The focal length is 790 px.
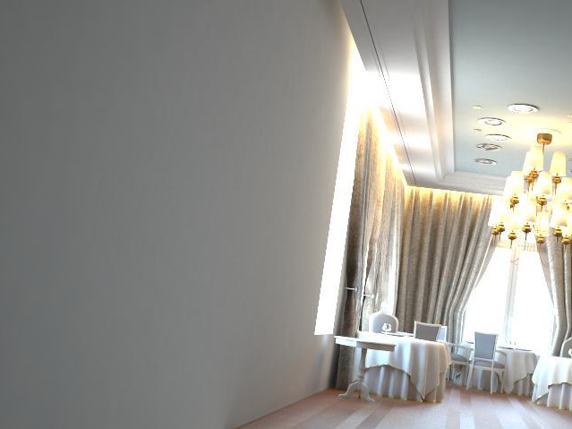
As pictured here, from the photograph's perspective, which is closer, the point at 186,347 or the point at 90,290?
the point at 90,290

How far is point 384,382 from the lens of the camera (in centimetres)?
1108

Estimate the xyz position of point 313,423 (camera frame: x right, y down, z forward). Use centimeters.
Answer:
(27, 199, 755)

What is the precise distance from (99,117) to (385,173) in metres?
10.3

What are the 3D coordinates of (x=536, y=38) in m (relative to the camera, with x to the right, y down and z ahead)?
(2.75, -1.93, 8.54)

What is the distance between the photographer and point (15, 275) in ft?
10.5

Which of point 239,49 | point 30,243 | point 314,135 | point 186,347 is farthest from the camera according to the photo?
point 314,135

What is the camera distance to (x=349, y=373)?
11.3 metres

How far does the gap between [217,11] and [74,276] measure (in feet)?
7.08

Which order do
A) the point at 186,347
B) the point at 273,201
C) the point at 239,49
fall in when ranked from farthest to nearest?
the point at 273,201
the point at 239,49
the point at 186,347

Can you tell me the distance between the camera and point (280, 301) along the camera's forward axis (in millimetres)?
7735

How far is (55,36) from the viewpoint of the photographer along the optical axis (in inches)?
129

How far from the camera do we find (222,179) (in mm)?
5567

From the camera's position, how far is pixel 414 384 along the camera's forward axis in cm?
1114

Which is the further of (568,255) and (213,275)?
(568,255)

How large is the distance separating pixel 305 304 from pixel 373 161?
375cm

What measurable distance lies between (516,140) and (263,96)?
785 centimetres

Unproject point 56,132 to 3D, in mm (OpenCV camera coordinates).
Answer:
(-952, -340, 3383)

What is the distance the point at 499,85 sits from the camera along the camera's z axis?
10.3m

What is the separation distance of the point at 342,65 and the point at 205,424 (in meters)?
5.04

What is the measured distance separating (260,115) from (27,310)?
332 cm

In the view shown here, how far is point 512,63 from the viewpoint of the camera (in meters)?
9.42

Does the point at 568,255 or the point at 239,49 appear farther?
the point at 568,255
